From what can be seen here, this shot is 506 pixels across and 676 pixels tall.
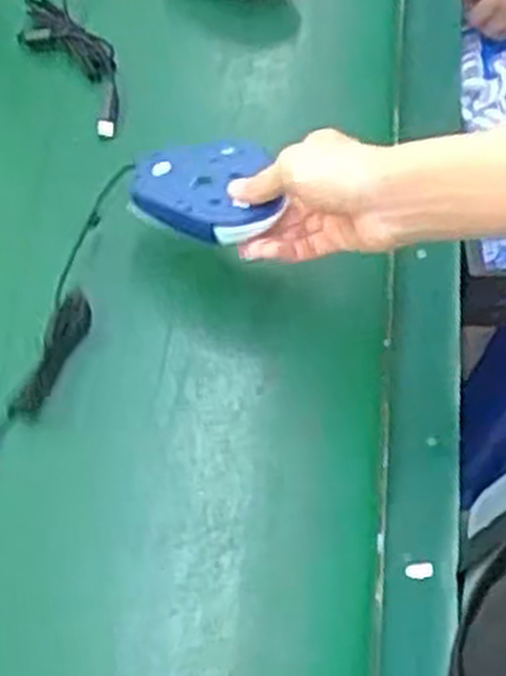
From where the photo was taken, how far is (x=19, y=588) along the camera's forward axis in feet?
1.91

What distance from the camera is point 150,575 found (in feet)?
1.96

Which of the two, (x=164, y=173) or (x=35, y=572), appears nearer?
(x=35, y=572)

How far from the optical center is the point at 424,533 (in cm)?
61.7

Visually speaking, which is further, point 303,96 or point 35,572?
point 303,96

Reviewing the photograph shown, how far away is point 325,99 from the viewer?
2.822 ft

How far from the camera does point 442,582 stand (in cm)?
59.7

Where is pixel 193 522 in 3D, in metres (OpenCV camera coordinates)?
(-0.039, 0.123, 0.614)

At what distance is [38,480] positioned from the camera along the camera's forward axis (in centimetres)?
62.0

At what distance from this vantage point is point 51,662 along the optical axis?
0.56 m

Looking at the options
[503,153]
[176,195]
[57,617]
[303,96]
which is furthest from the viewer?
[303,96]

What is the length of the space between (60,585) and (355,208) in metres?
0.30

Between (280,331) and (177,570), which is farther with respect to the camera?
(280,331)

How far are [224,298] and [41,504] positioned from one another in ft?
0.67

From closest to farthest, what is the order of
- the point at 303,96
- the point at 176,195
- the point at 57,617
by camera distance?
the point at 57,617 → the point at 176,195 → the point at 303,96

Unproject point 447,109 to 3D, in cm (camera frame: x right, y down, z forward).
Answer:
(17.2, -20.1, 88.7)

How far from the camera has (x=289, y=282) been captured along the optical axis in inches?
27.66

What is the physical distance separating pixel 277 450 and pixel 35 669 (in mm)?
217

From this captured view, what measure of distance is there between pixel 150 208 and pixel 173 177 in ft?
0.09

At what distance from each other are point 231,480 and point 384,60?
43.2 cm

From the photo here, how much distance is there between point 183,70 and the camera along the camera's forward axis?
2.667 ft

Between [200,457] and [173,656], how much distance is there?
0.14m

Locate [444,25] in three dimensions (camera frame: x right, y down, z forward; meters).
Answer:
(0.166, -0.271, 0.883)
